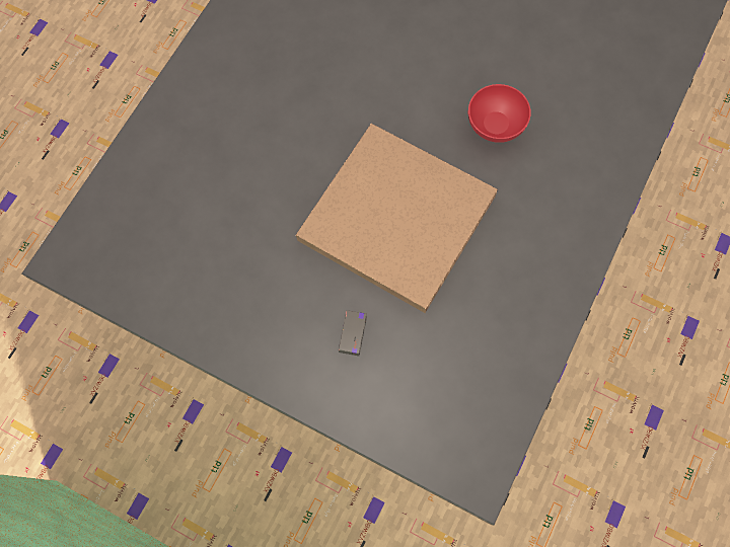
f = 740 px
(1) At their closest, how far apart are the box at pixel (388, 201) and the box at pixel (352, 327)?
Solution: 5.2 cm
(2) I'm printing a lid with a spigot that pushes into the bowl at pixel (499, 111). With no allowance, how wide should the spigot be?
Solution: 10.1 cm
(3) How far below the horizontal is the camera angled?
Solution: 72 deg
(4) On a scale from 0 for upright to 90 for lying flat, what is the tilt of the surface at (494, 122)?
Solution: 90 deg
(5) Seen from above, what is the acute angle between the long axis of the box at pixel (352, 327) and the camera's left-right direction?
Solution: 79 deg
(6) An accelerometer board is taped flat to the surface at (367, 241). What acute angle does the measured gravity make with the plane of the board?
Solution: 90 deg
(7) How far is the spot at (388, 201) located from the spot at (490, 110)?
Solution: 25.7 cm
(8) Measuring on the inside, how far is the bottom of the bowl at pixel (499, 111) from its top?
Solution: 3.9 cm
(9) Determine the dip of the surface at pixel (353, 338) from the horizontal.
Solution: 0 deg
